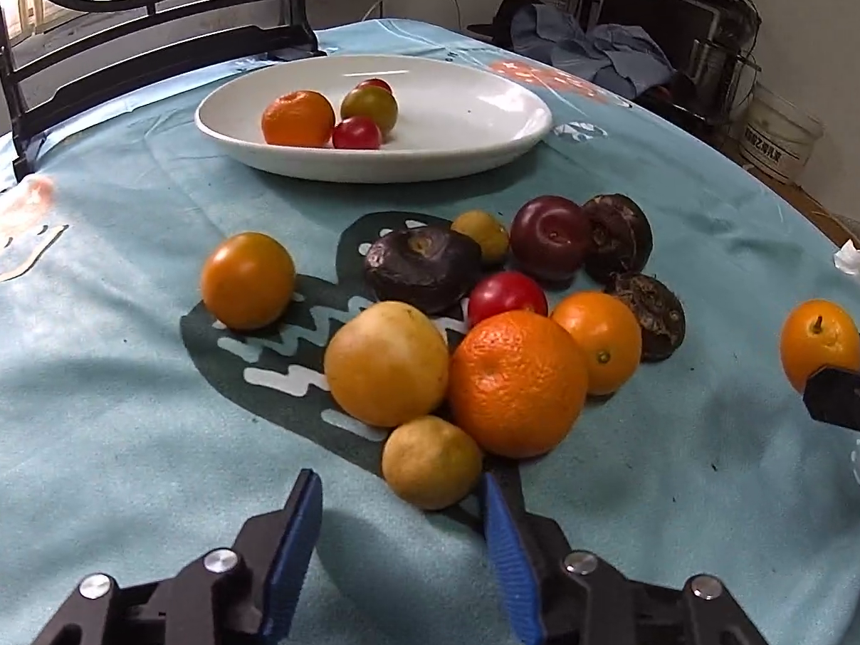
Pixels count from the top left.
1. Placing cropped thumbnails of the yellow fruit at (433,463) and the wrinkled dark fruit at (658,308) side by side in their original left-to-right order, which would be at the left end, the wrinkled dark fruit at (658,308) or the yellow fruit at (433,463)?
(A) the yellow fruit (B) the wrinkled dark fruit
A
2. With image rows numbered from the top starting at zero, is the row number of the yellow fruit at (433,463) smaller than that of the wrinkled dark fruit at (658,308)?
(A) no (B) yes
A
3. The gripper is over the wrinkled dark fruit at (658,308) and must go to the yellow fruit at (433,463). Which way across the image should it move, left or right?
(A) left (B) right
A
